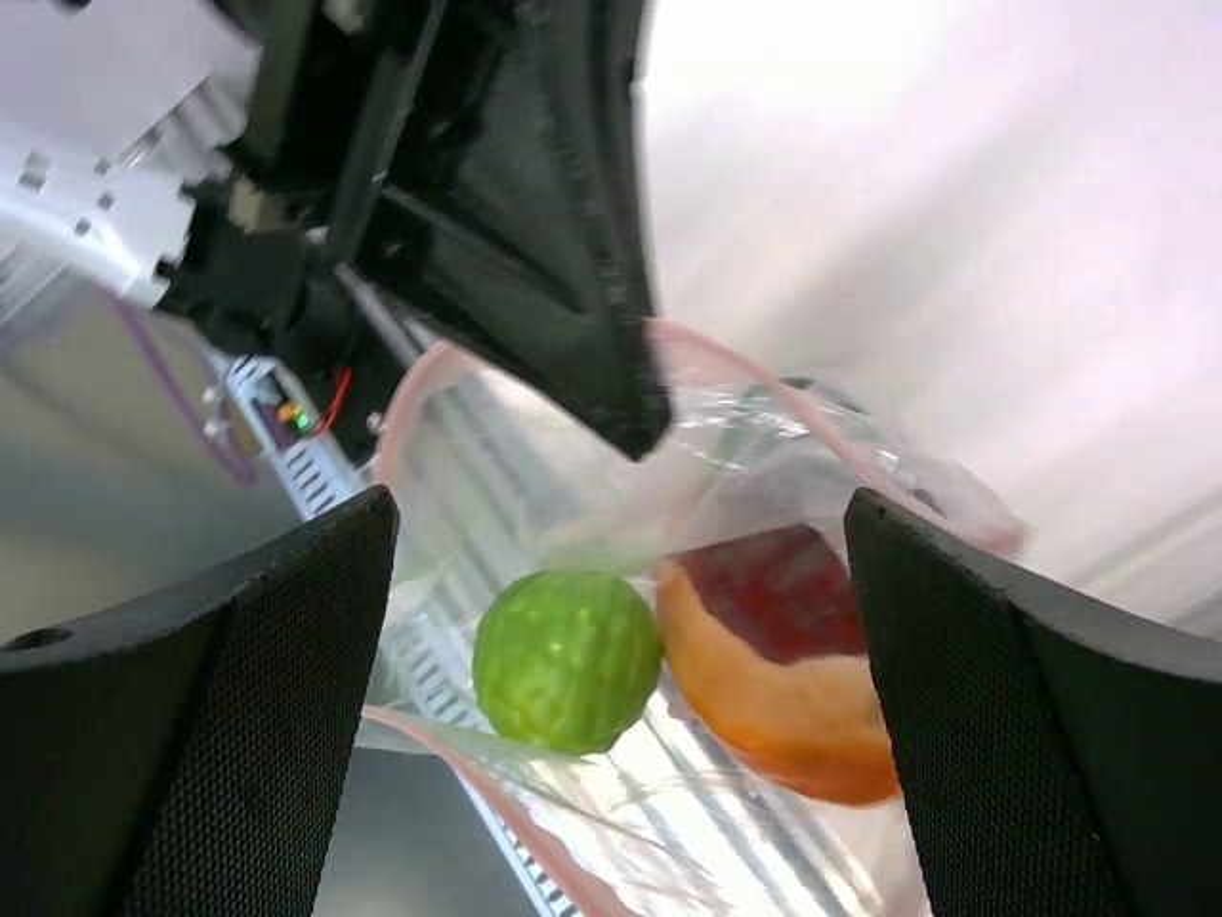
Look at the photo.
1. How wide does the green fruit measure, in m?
0.07 m
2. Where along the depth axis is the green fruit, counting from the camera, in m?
0.27 m
